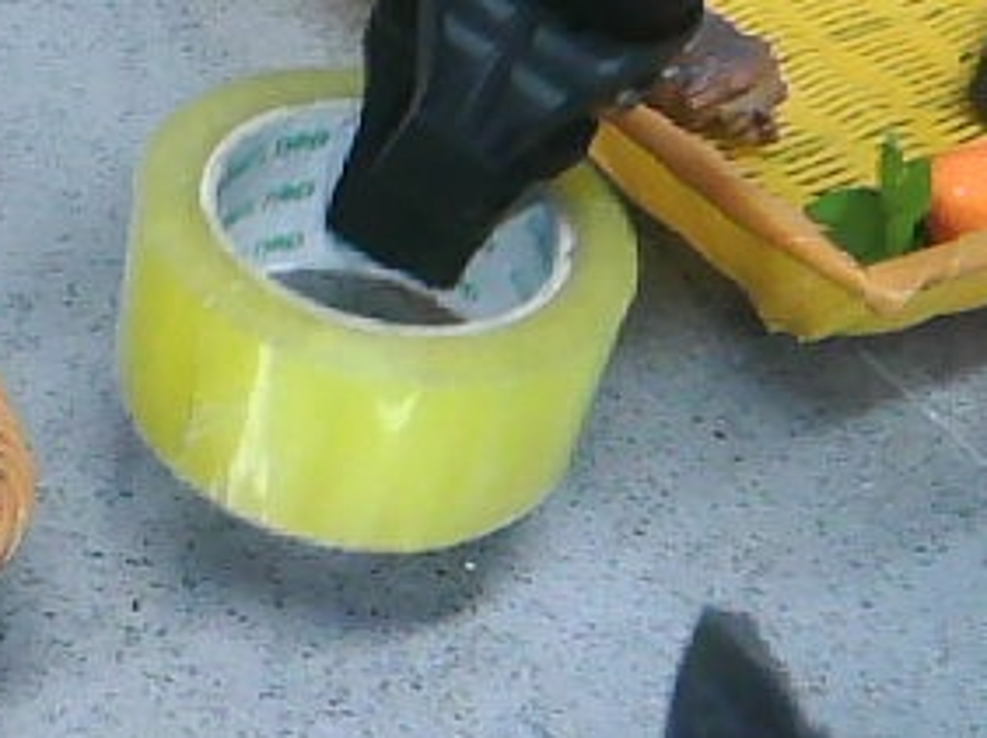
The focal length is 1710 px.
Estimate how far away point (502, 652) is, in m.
0.410
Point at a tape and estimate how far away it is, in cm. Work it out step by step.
Location: (351, 407)
Edges: (131, 233), (586, 406)
Apparent span = √((586 − 131)² + (406 − 233)²) = 487 px
Physical span ≈ 10.2 cm
Depth = focal length × physical span ÷ apparent span = 1710 × 10.2 ÷ 487 = 35.8 cm
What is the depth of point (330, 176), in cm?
40.0
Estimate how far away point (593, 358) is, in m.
0.355
